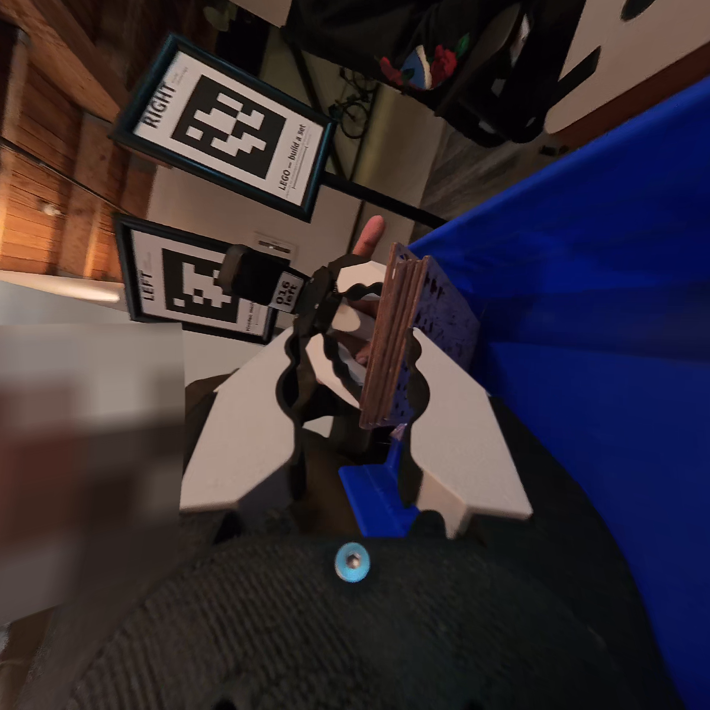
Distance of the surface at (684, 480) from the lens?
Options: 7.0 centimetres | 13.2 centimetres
13.2 centimetres
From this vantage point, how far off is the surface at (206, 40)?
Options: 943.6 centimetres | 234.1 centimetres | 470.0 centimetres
470.0 centimetres
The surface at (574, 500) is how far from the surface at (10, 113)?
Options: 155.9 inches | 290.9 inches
155.9 inches
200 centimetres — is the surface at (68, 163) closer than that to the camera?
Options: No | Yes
No
